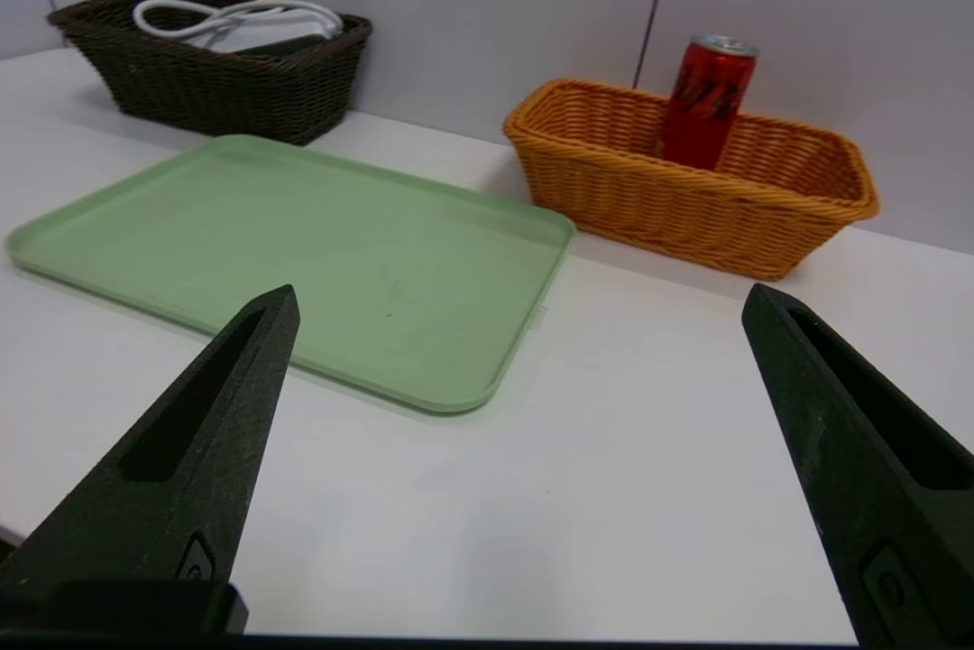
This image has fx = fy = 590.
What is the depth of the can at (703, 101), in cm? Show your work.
Physical size ≈ 5.5 cm
Edge pixels: (673, 91), (738, 113)
Size in the image = √((738 − 673)² + (113 − 91)²) = 69 px
Distance = focal length × physical size ÷ size in the image = 590 × 5.5 ÷ 69 = 47.0 cm
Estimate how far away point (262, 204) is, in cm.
51.6
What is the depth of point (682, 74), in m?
0.478
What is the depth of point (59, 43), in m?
0.836
